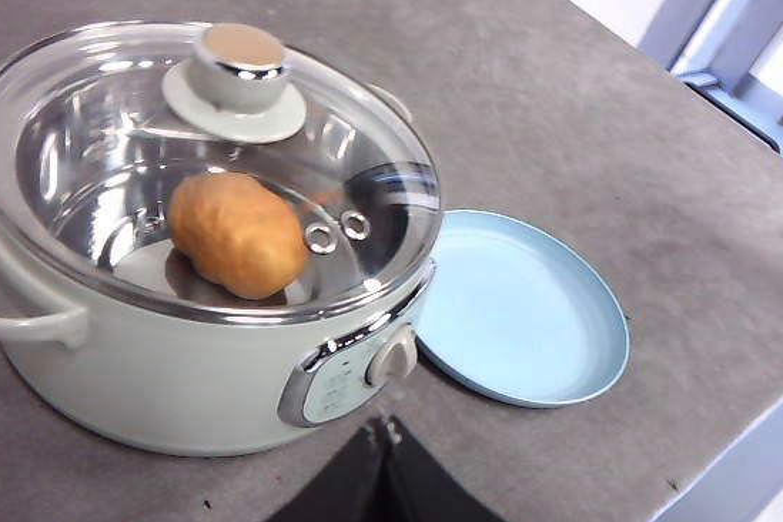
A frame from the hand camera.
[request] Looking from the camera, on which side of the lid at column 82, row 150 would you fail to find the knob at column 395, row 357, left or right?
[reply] left
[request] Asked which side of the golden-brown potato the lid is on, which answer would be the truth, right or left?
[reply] left
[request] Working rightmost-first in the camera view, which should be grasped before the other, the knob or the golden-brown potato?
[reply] the knob
